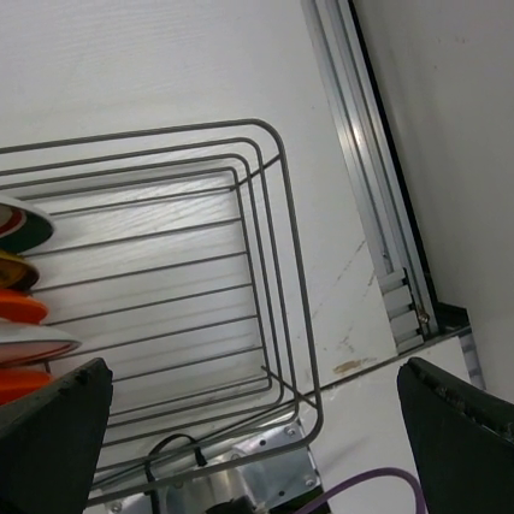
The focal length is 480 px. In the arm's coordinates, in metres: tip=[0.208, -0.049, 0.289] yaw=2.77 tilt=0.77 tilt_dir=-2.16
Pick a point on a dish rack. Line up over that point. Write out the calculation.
Dish rack: pixel (171, 265)
Going straight down, the gripper lands at: (187, 288)
Error right in the picture ≈ -0.015 m
Error up in the picture ≈ 0.021 m
Picture right, in the arm's axes = (cos(yaw), sin(yaw)) = (cos(2.77), sin(2.77)) = (-0.932, 0.363)
Picture up, in the arm's axes = (-sin(yaw), cos(yaw)) = (-0.363, -0.932)
Move = error right × picture right + error up × picture up = -0.015 × (-0.932, 0.363) + 0.021 × (-0.363, -0.932) = (0.006, -0.025) m
Goal = tip + move = (0.208, -0.049) + (0.006, -0.025) = (0.214, -0.074) m
Length of the move = √(0.006² + (-0.025)²) = 0.026 m
Lined up before the move (within 0.02 m)? 0.026 ≥ 0.02, so no
